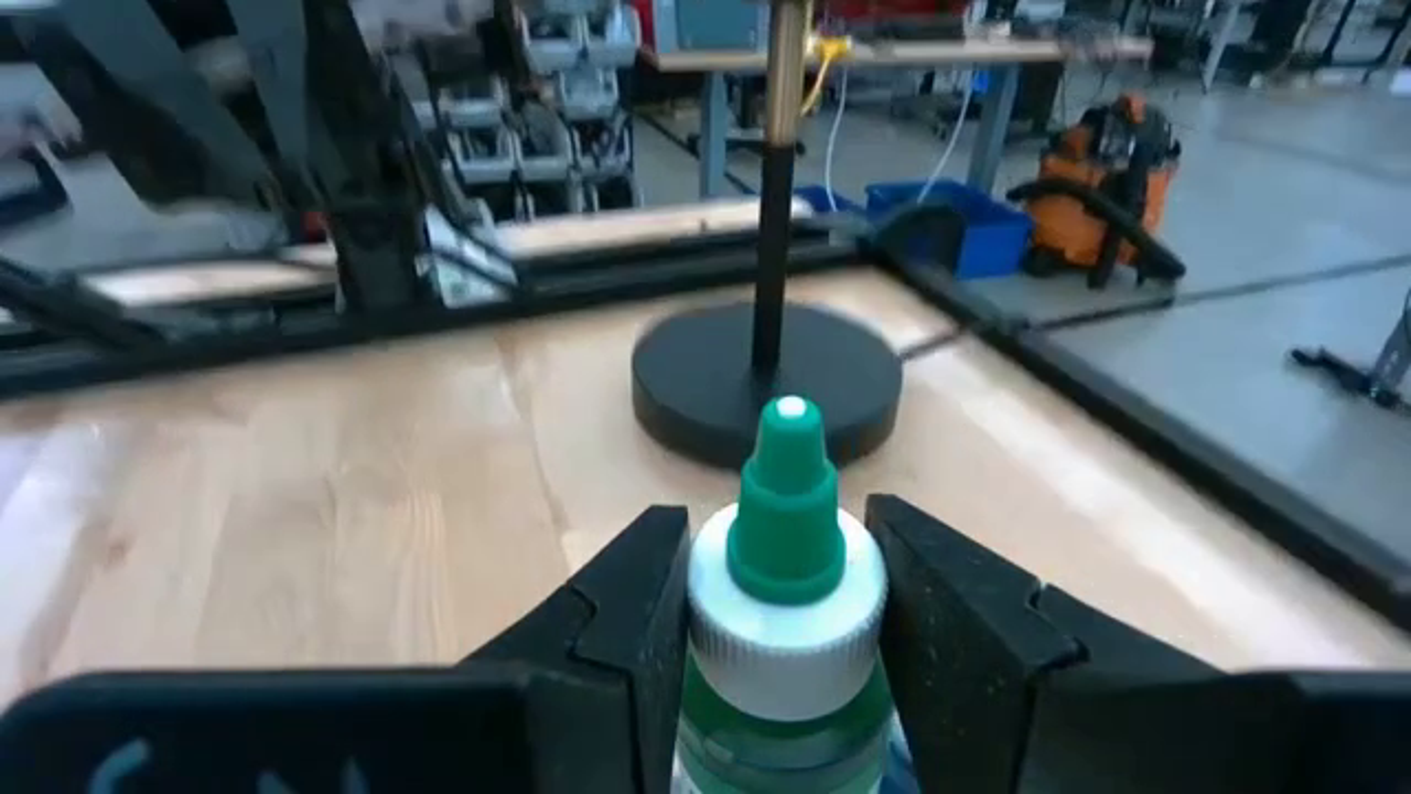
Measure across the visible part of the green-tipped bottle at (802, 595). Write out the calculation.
Physical size ≈ 2.4 cm
Opposite edges: (688, 595), (885, 595)
Apparent size = 885 − 688 = 197 px
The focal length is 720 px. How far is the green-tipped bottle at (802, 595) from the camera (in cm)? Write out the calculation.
Distance from the camera = focal length × physical size ÷ apparent size = 720 × 2.4 ÷ 197 = 8.8 cm
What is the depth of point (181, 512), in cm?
32.6
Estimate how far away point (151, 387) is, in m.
0.41
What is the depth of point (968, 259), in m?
2.51
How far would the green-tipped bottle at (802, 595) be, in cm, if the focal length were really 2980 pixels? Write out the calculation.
Distance from the camera = focal length × physical size ÷ apparent size = 2980 × 2.4 ÷ 197 = 36.3 cm
